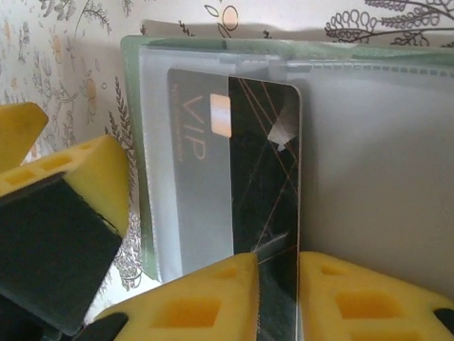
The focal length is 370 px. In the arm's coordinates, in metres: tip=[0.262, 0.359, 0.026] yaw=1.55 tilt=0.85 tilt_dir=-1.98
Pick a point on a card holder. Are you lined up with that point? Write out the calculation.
Card holder: pixel (347, 51)
Going straight down, the gripper lands at: (290, 262)
Error right in the picture ~ 0.016 m
Error up in the picture ~ 0.053 m
Picture right, in the arm's axes = (cos(yaw), sin(yaw)) = (cos(1.55), sin(1.55)) = (0.021, 1.000)
Picture up, in the arm's axes = (-sin(yaw), cos(yaw)) = (-1.000, 0.021)
Move = error right * picture right + error up * picture up = 0.016 * (0.021, 1.000) + 0.053 * (-1.000, 0.021) = (-0.053, 0.017) m
Target = tip + move = (0.262, 0.359) + (-0.053, 0.017) = (0.209, 0.376) m
Distance to move = sqrt((-0.053)**2 + 0.017**2) = 0.056 m
Lined up (within 0.02 m)? 0.056 >= 0.02, so no
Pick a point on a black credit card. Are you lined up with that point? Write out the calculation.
Black credit card: pixel (243, 185)
Going straight down, the gripper lands at: (290, 262)
Error right in the picture ~ -0.017 m
Error up in the picture ~ 0.018 m
Picture right, in the arm's axes = (cos(yaw), sin(yaw)) = (cos(1.55), sin(1.55)) = (0.021, 1.000)
Picture up, in the arm's axes = (-sin(yaw), cos(yaw)) = (-1.000, 0.021)
Move = error right * picture right + error up * picture up = -0.017 * (0.021, 1.000) + 0.018 * (-1.000, 0.021) = (-0.018, -0.017) m
Target = tip + move = (0.262, 0.359) + (-0.018, -0.017) = (0.244, 0.342) m
Distance to move = sqrt((-0.018)**2 + (-0.017)**2) = 0.025 m
Lined up (within 0.02 m)? 0.025 >= 0.02, so no
